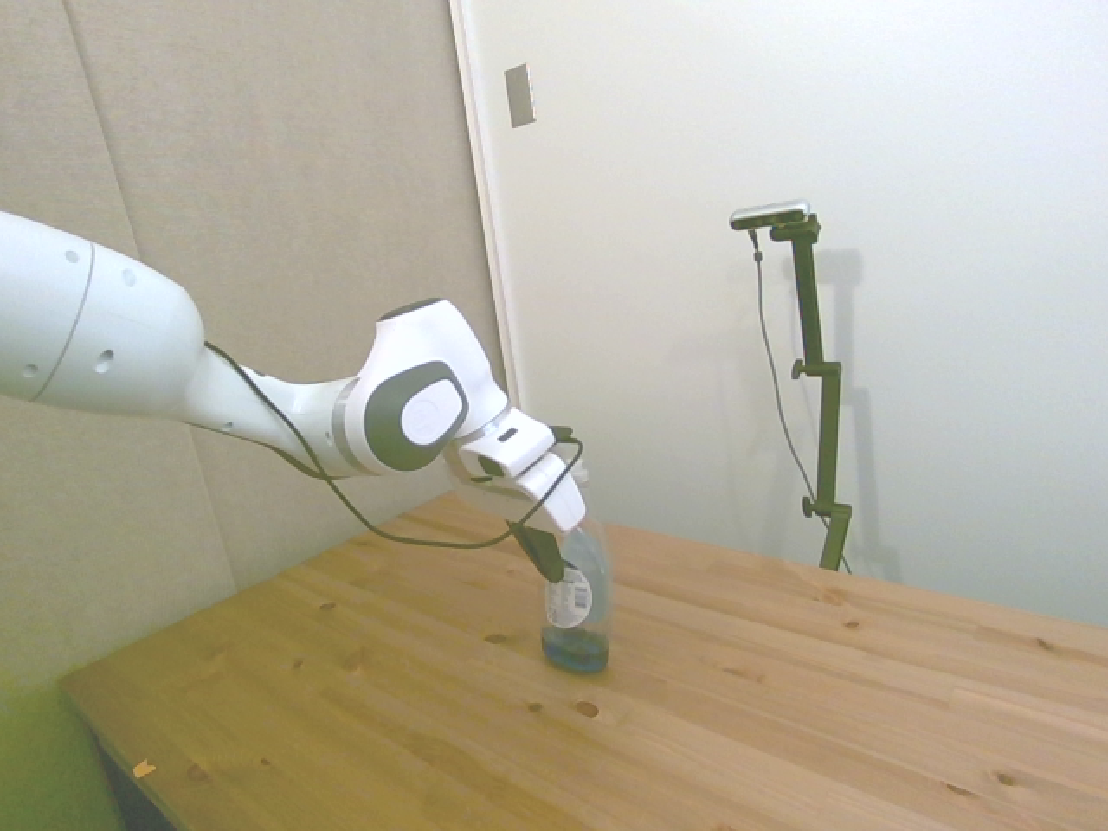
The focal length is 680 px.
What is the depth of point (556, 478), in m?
0.653
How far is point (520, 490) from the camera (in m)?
0.681
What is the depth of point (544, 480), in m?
0.647
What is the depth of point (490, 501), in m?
0.745
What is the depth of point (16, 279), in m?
0.382
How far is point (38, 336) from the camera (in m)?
0.392
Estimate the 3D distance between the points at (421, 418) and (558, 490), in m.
0.151
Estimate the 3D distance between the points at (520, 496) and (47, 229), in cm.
43.1
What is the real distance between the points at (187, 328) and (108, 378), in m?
0.060
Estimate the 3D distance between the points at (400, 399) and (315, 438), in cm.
10.4
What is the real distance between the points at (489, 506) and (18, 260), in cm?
47.7
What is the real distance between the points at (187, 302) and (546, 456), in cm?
33.2
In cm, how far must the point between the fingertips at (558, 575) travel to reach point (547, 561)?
3.9
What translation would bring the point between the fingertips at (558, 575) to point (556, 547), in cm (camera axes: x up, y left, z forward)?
3.7, 0.2, -2.5
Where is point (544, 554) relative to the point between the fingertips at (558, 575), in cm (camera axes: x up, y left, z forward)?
3.1, 1.5, -3.6
